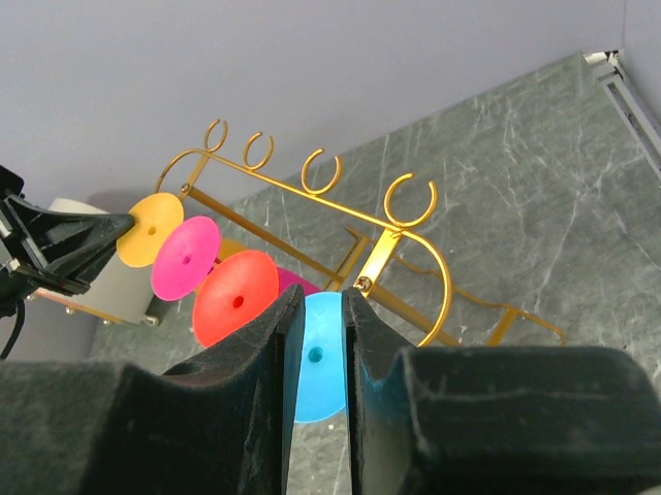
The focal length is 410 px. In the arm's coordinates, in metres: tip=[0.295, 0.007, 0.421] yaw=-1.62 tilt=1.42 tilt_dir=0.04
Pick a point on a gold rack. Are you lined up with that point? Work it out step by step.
Gold rack: pixel (396, 229)
Going straight down, the gripper lands at: (513, 415)
Error right in the image ≈ -0.001 m
Error up in the image ≈ 0.069 m
Image right, in the arm's axes = (cos(yaw), sin(yaw)) = (cos(-1.62), sin(-1.62)) = (-0.049, -0.999)
Image up, in the arm's axes = (-sin(yaw), cos(yaw)) = (0.999, -0.049)
Move = error right · image right + error up · image up = -0.001 · (-0.049, -0.999) + 0.069 · (0.999, -0.049) = (0.069, -0.002) m
Target = tip + move = (0.295, 0.007) + (0.069, -0.002) = (0.364, 0.005) m
Length of the move = √(0.069² + (-0.002)²) = 0.069 m
Lined up (within 0.02 m)? 0.069 ≥ 0.02, so no
